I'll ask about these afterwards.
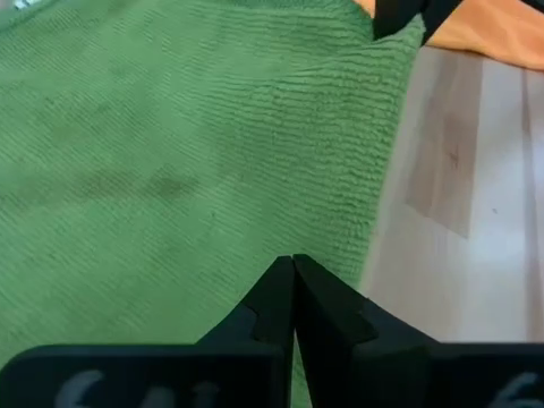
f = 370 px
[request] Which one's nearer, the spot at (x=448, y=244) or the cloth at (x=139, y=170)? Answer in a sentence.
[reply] Between the cloth at (x=139, y=170) and the spot at (x=448, y=244), the nearer to the camera turns out to be the cloth at (x=139, y=170).
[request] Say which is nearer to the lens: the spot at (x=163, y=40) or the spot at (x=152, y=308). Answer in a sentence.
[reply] Comparing how far the spot at (x=163, y=40) and the spot at (x=152, y=308) are from the camera, the nearer is the spot at (x=152, y=308).
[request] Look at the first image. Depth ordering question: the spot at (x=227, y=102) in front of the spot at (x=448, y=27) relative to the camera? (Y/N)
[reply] Y
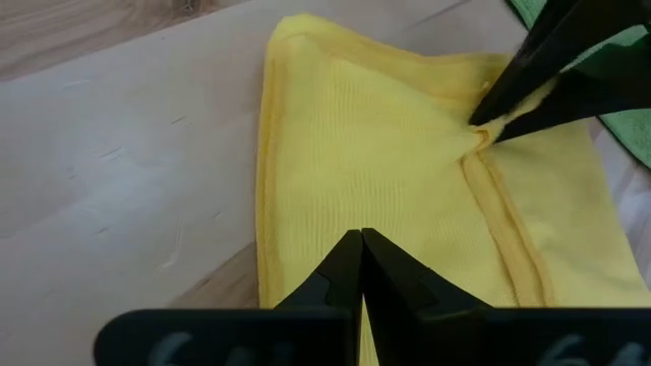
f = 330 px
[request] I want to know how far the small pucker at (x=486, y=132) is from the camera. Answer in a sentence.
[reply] Looking through the camera, the small pucker at (x=486, y=132) is about 16.4 cm away.
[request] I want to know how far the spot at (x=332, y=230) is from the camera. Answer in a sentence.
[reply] The image puts the spot at (x=332, y=230) at a depth of 13.0 cm.
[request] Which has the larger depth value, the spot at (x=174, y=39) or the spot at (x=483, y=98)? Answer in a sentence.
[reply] Ranking the spot at (x=174, y=39) and the spot at (x=483, y=98) by depth, the farther comes out as the spot at (x=483, y=98).
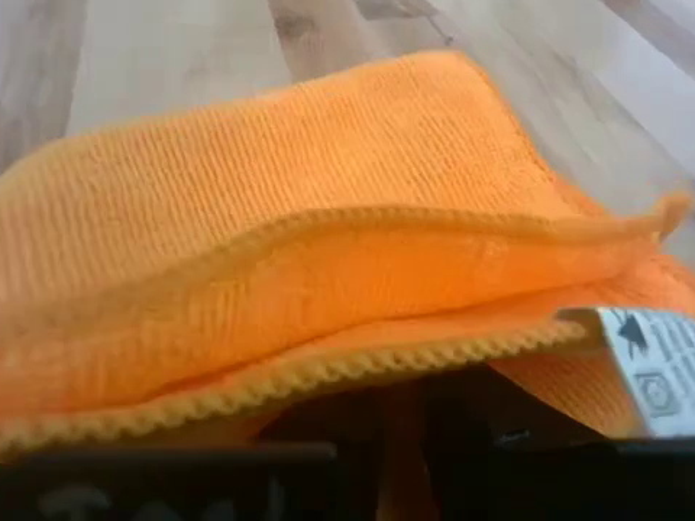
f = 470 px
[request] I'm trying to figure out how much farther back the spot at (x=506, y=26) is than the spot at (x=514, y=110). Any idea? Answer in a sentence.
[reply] The difference in camera distance, the spot at (x=506, y=26) minus the spot at (x=514, y=110), is 4.2 cm.
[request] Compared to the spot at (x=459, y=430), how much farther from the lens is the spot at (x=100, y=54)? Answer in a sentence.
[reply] The range offset of the spot at (x=100, y=54) beyond the spot at (x=459, y=430) is 13.0 cm.
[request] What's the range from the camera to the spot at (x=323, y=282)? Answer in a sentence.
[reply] The camera is separated from the spot at (x=323, y=282) by 11.3 cm.
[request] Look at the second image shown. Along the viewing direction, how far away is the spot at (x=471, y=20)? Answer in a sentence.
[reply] From the lens, the spot at (x=471, y=20) is about 21.0 cm away.
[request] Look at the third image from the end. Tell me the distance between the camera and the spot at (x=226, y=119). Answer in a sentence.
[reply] The range from the camera to the spot at (x=226, y=119) is 15.4 cm.
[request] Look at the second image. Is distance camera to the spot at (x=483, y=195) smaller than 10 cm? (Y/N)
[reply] N
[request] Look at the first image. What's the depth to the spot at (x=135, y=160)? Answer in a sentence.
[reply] The camera is separated from the spot at (x=135, y=160) by 14.2 cm.
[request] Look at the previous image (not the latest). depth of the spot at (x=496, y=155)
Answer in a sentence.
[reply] The spot at (x=496, y=155) is at a depth of 17.3 cm.
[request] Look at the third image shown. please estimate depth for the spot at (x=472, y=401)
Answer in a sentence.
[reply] The depth at the spot at (x=472, y=401) is 7.0 cm.
